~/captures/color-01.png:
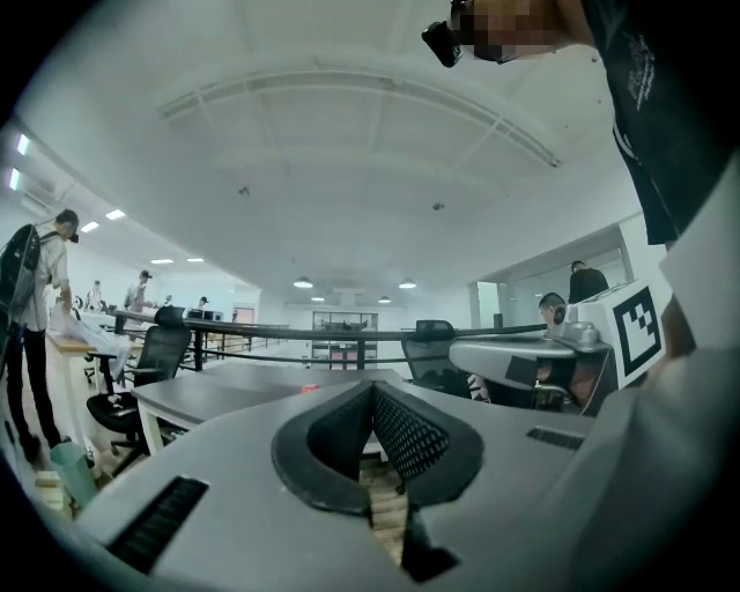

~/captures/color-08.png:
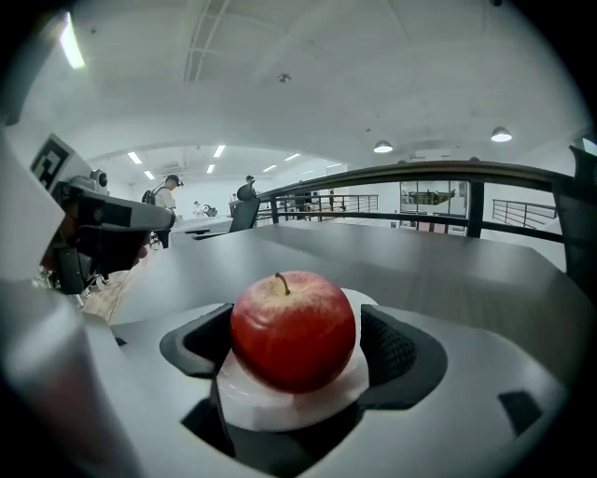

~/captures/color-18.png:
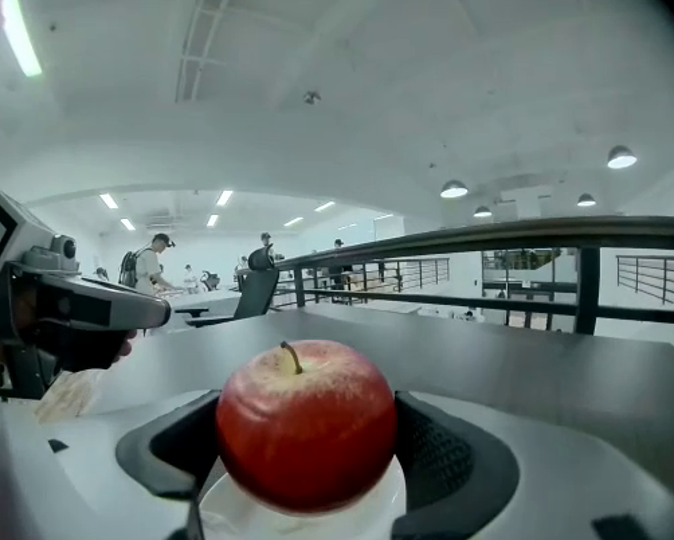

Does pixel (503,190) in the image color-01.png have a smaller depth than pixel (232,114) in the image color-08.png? Nope
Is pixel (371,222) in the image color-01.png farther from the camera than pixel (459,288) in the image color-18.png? Nope
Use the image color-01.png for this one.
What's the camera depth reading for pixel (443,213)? 3.68m
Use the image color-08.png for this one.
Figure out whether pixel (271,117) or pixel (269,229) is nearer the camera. Pixel (269,229)
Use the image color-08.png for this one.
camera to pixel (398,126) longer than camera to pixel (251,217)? Yep
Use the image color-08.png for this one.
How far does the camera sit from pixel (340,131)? 3.69m
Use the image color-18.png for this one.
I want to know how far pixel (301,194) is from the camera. 3.31m
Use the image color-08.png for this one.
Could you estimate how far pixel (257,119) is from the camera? 2.41m
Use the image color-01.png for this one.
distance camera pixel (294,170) 2.52m
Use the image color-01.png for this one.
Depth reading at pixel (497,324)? 3.28m
